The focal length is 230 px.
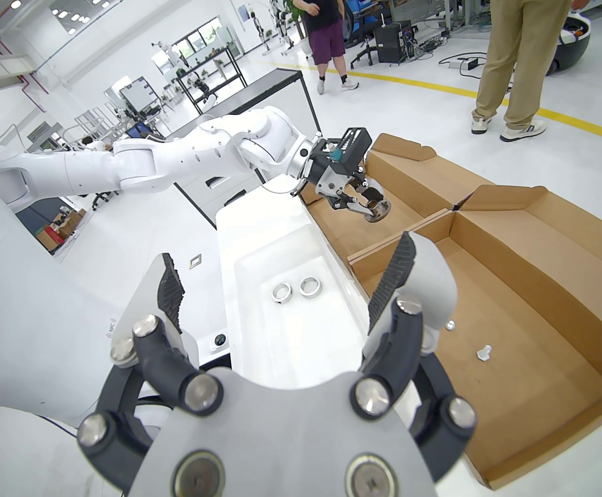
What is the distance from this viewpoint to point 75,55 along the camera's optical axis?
4.235m

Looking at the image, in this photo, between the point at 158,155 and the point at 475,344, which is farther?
the point at 158,155

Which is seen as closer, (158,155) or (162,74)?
(158,155)

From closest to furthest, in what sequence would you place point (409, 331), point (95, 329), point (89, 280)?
point (409, 331) → point (95, 329) → point (89, 280)

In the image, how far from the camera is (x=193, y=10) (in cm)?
442.8

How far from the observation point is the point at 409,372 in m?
0.063

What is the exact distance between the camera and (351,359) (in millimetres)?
370

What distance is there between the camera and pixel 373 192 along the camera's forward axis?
0.422 m

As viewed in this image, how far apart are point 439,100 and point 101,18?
248.90 inches

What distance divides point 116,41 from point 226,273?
6500 mm

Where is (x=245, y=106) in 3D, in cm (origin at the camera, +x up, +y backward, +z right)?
(56.4, -95.0, -19.0)

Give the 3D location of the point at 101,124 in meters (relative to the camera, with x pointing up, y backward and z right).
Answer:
(2.449, -4.619, -3.965)

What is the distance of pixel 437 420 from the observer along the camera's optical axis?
58 mm

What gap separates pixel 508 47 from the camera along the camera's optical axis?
1119mm

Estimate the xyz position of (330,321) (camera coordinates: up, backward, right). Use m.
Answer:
(-0.152, -0.426, 0.075)

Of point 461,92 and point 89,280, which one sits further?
point 89,280

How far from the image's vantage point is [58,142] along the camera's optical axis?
461.6 centimetres

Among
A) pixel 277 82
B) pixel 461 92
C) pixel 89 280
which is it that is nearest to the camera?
pixel 277 82

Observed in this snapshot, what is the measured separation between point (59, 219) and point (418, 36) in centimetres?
627.7

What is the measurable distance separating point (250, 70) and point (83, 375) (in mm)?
5711

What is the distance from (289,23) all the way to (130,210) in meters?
5.212

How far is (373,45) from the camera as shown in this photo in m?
3.318

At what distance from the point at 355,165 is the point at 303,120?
2.731 ft
